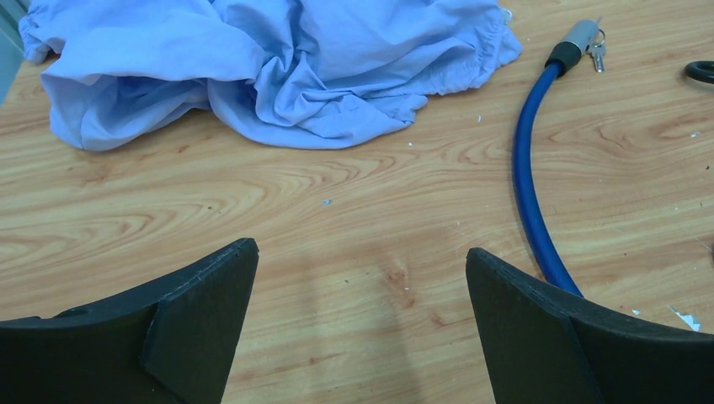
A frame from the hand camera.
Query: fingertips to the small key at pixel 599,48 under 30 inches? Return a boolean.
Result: True
